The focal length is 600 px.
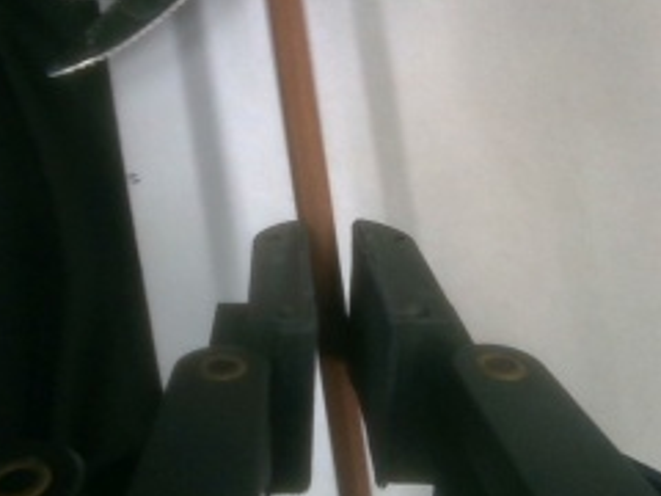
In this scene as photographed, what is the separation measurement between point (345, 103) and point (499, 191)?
0.050 metres

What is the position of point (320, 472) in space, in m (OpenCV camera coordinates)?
(-0.003, 0.062, 0.168)

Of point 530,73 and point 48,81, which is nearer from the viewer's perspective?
point 530,73

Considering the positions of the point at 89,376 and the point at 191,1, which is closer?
the point at 191,1

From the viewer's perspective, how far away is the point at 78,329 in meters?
0.185

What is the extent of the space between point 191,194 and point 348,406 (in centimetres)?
8.6

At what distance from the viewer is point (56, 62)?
0.142 m

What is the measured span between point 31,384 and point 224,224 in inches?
3.39

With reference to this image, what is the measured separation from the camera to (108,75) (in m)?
0.156

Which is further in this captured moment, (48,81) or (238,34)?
(48,81)

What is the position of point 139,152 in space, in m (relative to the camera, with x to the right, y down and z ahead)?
(-0.052, -0.026, 0.158)

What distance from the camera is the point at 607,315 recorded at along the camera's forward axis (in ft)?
0.586

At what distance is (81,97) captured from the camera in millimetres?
187

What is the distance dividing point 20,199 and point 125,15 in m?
0.080

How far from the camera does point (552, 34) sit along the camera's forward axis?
17.4cm

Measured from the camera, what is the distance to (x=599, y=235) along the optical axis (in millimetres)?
178

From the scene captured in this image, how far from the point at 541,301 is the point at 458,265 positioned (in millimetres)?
26

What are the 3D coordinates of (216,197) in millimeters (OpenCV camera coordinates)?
(-31, -14, 161)

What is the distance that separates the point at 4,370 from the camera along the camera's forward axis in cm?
18.2

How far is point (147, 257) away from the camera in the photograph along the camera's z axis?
0.159 metres

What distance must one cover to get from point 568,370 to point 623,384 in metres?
0.017
